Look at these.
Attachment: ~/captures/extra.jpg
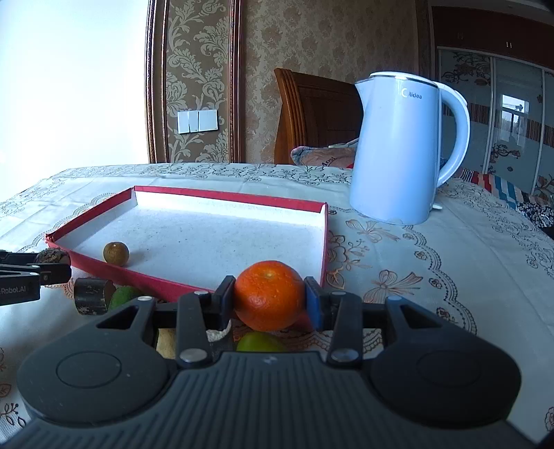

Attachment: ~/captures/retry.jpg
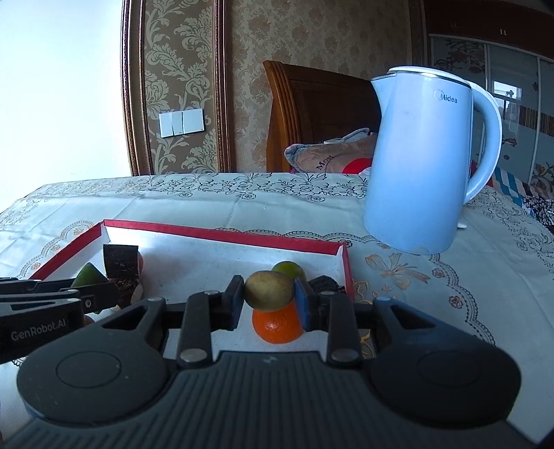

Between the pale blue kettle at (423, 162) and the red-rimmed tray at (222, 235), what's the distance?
0.249 metres
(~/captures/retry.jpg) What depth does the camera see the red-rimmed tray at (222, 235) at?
0.280 metres
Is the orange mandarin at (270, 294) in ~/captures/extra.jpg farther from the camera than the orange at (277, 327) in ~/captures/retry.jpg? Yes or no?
No
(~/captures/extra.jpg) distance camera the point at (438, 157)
0.344 metres
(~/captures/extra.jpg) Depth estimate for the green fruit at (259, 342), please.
0.147 metres
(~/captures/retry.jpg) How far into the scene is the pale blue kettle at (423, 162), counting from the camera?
0.262 metres
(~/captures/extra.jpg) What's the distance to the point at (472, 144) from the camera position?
2.496 metres
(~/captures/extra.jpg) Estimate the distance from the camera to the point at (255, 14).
0.966 metres
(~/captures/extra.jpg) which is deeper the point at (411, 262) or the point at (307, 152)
The point at (307, 152)
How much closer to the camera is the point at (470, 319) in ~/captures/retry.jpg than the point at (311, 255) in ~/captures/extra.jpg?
0.100 metres
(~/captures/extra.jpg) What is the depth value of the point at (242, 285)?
0.123 metres
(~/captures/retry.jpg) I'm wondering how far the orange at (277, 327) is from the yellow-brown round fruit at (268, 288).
0.063 metres
